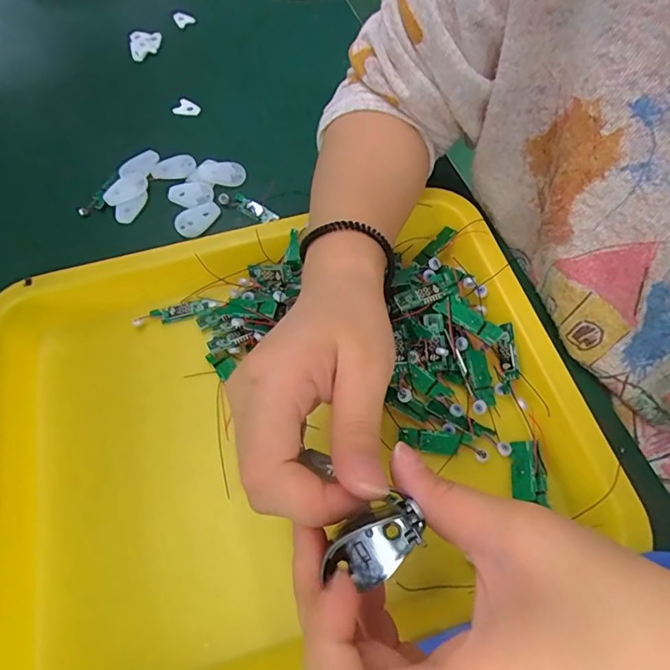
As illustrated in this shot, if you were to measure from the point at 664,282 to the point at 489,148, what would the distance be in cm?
12.4

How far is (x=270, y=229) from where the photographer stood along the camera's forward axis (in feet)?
1.026

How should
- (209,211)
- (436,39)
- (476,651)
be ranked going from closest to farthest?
(476,651), (436,39), (209,211)

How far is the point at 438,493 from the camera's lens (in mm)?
158

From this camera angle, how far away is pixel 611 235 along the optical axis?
233 mm

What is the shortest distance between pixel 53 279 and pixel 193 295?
0.086m

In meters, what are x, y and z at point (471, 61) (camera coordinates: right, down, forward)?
(0.073, -0.146, 0.246)

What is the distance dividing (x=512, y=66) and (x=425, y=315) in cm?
13.8

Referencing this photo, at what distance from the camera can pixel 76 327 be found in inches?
11.80

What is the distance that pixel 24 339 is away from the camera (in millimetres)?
287

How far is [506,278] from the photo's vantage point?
288 millimetres

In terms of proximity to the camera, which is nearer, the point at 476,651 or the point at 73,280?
the point at 476,651

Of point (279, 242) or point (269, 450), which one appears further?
point (279, 242)

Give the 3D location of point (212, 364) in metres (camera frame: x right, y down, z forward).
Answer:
(-0.078, 0.019, 0.296)

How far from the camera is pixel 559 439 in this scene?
0.252 meters

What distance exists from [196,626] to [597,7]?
33.6cm

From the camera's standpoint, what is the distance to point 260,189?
0.376m

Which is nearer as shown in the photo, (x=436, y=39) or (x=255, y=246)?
(x=436, y=39)

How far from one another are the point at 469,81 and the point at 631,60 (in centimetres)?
8.1

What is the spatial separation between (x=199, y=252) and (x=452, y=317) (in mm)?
171

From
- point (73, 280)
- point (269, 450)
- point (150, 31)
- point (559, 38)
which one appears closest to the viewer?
point (269, 450)

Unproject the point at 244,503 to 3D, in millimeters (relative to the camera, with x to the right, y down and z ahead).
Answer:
(-51, 94, 259)

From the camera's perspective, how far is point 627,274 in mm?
236
